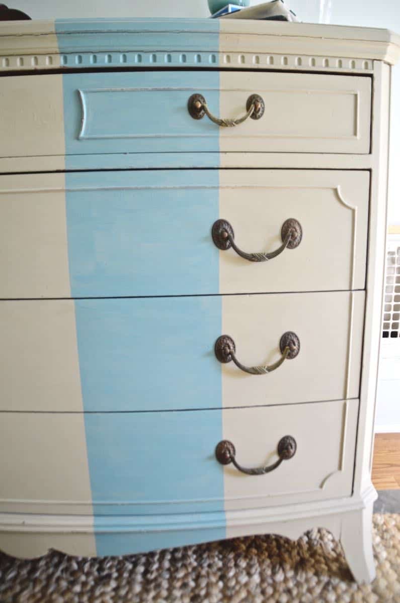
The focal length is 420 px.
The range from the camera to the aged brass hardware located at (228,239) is 21.5 inches.
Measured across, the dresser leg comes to 1.8 inches.
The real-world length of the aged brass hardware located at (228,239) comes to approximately 4.5 inches.
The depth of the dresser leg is 24.9 inches.
